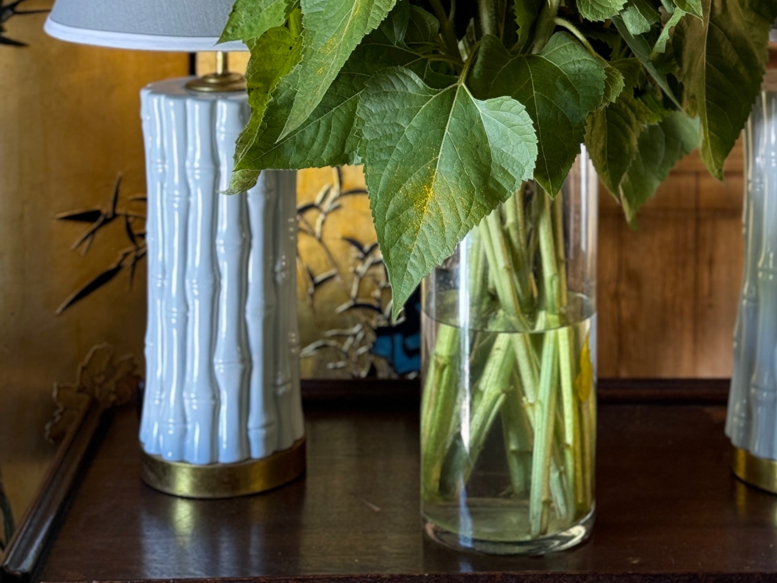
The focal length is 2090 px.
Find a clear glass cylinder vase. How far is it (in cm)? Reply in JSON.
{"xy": [513, 376], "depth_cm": 154.2}
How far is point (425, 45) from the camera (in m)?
1.466
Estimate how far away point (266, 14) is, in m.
1.452
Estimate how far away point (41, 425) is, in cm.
191.8
